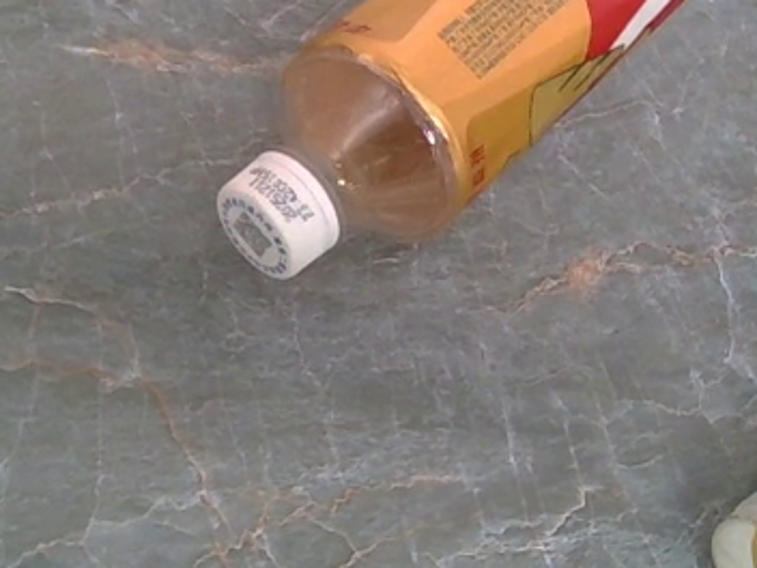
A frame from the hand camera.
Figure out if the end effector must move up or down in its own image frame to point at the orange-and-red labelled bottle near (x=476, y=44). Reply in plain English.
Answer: Go up.
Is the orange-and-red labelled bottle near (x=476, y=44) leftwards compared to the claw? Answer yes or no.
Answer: No.
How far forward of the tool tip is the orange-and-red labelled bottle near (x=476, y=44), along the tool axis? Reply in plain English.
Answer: The orange-and-red labelled bottle near (x=476, y=44) is 154 mm ahead.
